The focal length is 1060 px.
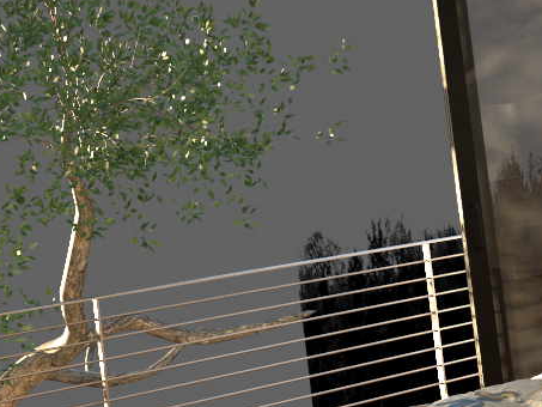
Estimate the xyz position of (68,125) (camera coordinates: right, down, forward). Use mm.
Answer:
(-1205, -468, 6259)

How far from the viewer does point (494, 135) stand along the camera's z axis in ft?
13.0

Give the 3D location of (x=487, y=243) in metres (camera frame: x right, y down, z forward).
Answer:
(0.79, 0.14, 3.92)

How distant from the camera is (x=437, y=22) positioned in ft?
12.6

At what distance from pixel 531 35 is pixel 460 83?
1.34ft

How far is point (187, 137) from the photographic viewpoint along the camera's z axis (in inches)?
324

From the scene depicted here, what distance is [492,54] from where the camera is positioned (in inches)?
156

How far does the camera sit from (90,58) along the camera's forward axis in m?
7.77

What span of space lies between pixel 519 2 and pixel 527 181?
0.68 m

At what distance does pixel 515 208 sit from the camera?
398cm

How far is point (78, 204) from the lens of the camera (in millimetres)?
9176

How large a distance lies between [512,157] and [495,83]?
285 mm

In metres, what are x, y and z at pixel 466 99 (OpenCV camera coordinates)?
(0.72, -0.38, 3.88)

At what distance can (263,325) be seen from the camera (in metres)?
12.0

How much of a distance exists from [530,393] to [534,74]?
172cm

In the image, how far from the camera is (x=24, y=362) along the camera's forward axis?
34.8 feet

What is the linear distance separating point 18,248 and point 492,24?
4.23 meters
